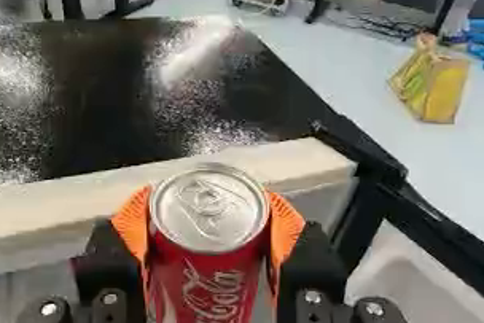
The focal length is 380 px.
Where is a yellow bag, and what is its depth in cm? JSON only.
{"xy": [429, 81], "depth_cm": 194.3}
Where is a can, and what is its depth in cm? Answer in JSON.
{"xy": [210, 209], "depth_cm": 17.4}
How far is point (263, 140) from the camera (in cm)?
38.9
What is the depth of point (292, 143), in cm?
38.7
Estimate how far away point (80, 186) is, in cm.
31.7
